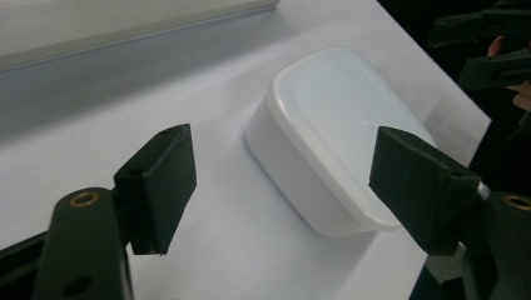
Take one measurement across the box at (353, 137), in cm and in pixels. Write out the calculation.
True size ≈ 12.1 cm
Endpoints: (285, 197), (399, 98)
Size in pixels = sqrt((399 - 285)^2 + (197 - 98)^2) = 151 px
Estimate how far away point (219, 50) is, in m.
0.25
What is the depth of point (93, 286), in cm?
4.6
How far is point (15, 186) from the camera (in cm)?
14.4
